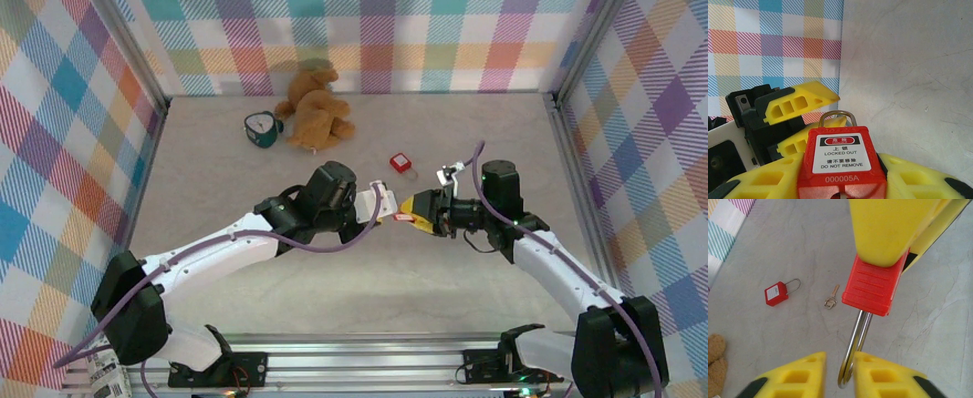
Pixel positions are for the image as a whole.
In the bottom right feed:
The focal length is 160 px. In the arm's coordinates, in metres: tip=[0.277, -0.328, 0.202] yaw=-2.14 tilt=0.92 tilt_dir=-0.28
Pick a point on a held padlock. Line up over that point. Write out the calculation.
Held padlock: pixel (871, 288)
Spot straight below the gripper: (881, 365)
Gap right in the picture ≈ 0.027 m (measured parallel to the ground, though from here the point appears left of the landing spot)
Gap up in the picture ≈ 0.027 m
Picture right, in the arm's axes = (cos(yaw), sin(yaw)) = (cos(-2.14), sin(-2.14)) = (-0.539, -0.842)
Picture up, in the arm's axes = (-sin(yaw), cos(yaw)) = (0.842, -0.539)
Move = gap right · picture right + gap up · picture up = 0.027 · (-0.539, -0.842) + 0.027 · (0.842, -0.539) = (0.008, -0.037) m
Goal = tip + move = (0.277, -0.328) + (0.008, -0.037) = (0.285, -0.365) m
Length of the move = √(0.008² + (-0.037)²) = 0.038 m
Lined up before moving (within 0.02 m)? 0.038 ≥ 0.02, so no
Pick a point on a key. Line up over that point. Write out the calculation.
Key: pixel (831, 298)
Spot straight below the gripper: (881, 365)
Gap right in the picture ≈ -0.080 m
Gap up in the picture ≈ 0.122 m
Picture right, in the arm's axes = (cos(yaw), sin(yaw)) = (cos(-2.14), sin(-2.14)) = (-0.539, -0.842)
Picture up, in the arm's axes = (-sin(yaw), cos(yaw)) = (0.842, -0.539)
Move = gap right · picture right + gap up · picture up = -0.080 · (-0.539, -0.842) + 0.122 · (0.842, -0.539) = (0.146, 0.002) m
Goal = tip + move = (0.277, -0.328) + (0.146, 0.002) = (0.423, -0.326) m
Length of the move = √(0.146² + 0.002²) = 0.146 m
Lined up before moving (within 0.02 m)? 0.146 ≥ 0.02, so no
